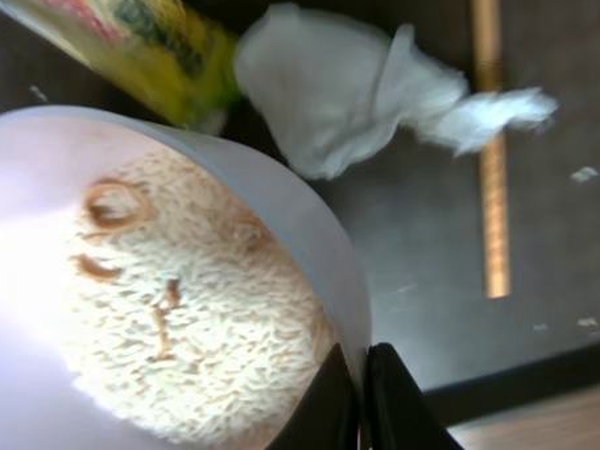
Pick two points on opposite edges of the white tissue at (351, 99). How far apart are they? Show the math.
Actual span ~ 9.8 cm
Edge pixels: (238, 79), (503, 128)
Apparent span = sqrt((503 - 238)**2 + (128 - 79)**2) = 269 px
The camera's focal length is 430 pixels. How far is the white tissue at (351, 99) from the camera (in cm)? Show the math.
Depth = focal length * actual span / apparent span = 430 * 9.8 / 269 = 15.7 cm
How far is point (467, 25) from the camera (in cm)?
17.2
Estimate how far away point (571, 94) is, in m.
0.177
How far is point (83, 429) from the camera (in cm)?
13.2
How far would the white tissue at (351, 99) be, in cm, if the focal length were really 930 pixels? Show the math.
Depth = focal length * actual span / apparent span = 930 * 9.8 / 269 = 33.9 cm
